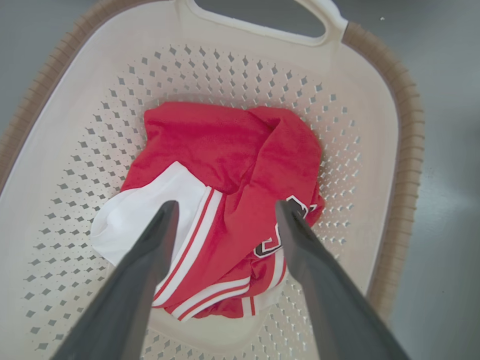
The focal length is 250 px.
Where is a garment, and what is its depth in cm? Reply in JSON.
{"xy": [227, 160], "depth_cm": 25.7}
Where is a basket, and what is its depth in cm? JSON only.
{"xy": [125, 65], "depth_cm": 20.4}
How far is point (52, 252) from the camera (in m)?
0.209
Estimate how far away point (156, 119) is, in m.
0.256
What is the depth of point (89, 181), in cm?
22.9
